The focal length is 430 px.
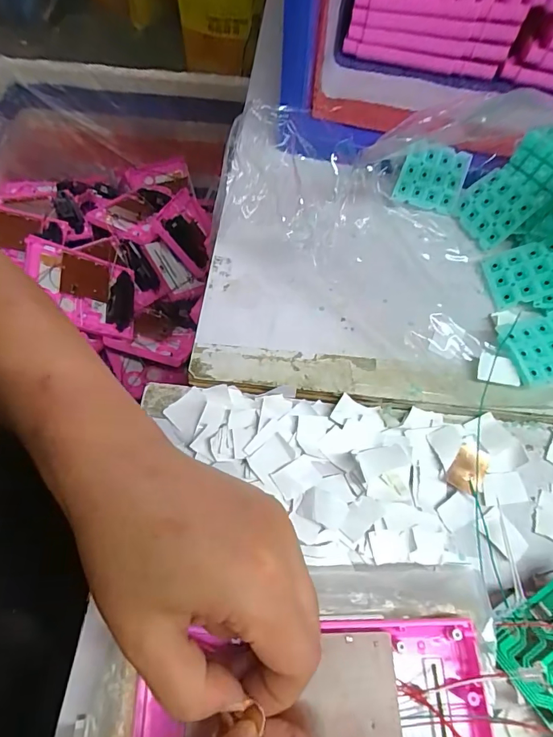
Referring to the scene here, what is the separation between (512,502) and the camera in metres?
0.28

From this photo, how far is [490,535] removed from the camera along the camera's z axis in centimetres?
27.2

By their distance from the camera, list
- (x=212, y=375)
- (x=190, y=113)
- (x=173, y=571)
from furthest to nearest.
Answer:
(x=190, y=113) → (x=212, y=375) → (x=173, y=571)

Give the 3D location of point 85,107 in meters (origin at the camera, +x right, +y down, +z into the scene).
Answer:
(-0.425, -0.581, 0.966)

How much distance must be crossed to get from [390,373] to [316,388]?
5.5cm

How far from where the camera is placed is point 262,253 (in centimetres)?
35.7

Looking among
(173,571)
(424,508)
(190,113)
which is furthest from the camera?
(190,113)

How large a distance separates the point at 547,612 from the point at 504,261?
24.9cm

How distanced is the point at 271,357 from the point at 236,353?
2.5 centimetres

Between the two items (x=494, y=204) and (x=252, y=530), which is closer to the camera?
(x=252, y=530)

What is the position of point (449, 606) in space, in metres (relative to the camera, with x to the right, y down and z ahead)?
(0.090, 0.124, 0.226)

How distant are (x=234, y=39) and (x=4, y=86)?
793 millimetres

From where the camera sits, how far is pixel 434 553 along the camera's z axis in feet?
0.87

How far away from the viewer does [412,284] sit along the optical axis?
350 millimetres

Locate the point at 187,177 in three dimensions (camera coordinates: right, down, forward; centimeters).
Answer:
(-20.0, -42.9, 97.6)

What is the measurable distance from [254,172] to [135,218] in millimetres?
605

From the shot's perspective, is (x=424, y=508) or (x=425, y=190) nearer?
(x=424, y=508)

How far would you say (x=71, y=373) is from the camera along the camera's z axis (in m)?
0.21

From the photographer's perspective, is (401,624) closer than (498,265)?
Yes

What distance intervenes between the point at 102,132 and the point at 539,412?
1.08 meters

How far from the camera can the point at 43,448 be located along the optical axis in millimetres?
184

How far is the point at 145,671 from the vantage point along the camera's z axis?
0.16 metres

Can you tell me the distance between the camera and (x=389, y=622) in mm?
216
